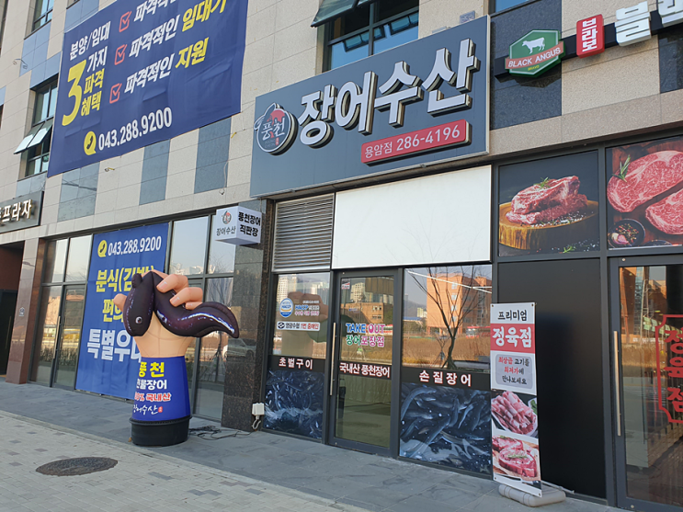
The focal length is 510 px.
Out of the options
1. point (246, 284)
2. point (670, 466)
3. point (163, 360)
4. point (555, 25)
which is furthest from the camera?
point (246, 284)

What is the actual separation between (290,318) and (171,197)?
398 centimetres

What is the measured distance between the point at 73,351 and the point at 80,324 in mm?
712

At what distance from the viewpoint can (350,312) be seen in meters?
7.53

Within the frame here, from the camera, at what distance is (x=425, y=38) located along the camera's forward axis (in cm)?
681

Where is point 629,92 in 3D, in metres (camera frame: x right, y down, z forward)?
(3.01, -1.71, 5.31)

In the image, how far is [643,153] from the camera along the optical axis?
17.6 feet

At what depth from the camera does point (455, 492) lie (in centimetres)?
545

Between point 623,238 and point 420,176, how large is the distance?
2.66m

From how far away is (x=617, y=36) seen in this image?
17.4ft

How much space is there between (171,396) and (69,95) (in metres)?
9.93

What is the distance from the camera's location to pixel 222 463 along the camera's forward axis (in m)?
6.40

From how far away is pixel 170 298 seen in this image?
7383mm

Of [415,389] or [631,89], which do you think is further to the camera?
[415,389]

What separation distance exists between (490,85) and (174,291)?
5203mm

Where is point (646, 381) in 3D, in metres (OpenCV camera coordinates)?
(3.02, 1.24, 5.04)

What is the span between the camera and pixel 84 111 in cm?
1279

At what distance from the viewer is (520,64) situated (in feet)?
19.5

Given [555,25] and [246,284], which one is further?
[246,284]

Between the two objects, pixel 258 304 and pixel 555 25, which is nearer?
pixel 555 25

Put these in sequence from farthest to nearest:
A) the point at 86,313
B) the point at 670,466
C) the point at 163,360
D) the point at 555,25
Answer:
the point at 86,313 → the point at 163,360 → the point at 555,25 → the point at 670,466

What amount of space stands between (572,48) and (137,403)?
23.6 feet

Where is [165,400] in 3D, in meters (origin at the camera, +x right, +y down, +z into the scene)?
(-2.47, 2.03, 7.13)
